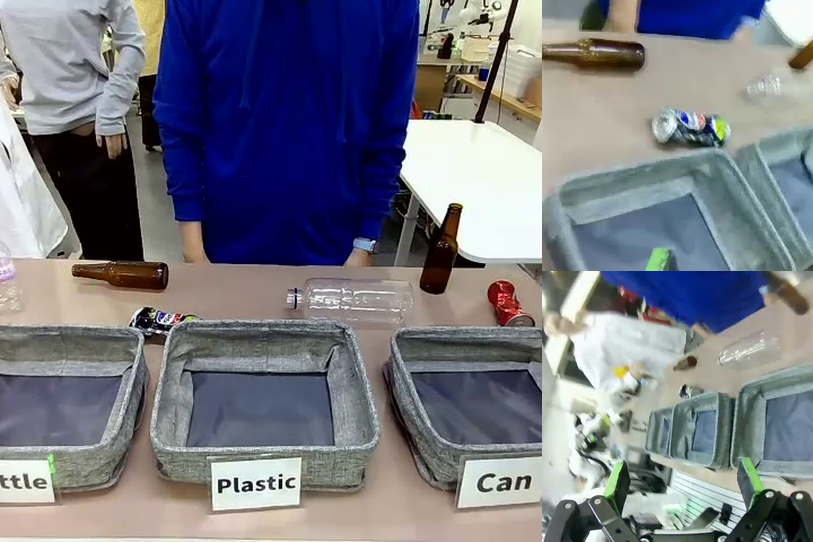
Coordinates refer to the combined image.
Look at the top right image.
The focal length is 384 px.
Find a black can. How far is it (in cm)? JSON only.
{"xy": [689, 128], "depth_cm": 62.2}
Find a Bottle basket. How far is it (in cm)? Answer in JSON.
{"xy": [671, 237], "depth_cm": 52.1}
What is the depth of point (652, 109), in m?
0.66
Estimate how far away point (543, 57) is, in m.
0.56
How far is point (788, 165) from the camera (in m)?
0.79
